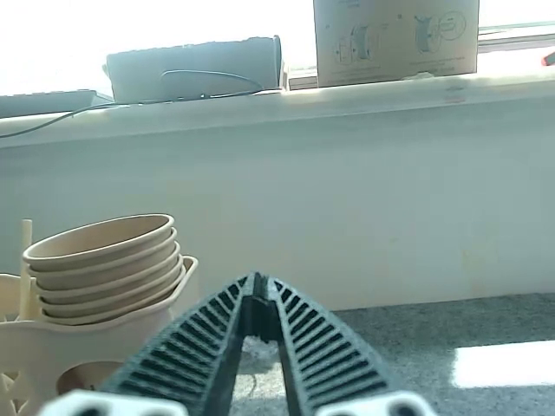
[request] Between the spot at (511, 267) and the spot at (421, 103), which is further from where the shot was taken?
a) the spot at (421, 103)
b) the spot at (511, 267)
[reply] b
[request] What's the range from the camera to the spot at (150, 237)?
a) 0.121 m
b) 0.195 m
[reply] b
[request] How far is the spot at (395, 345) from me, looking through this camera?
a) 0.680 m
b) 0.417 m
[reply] b
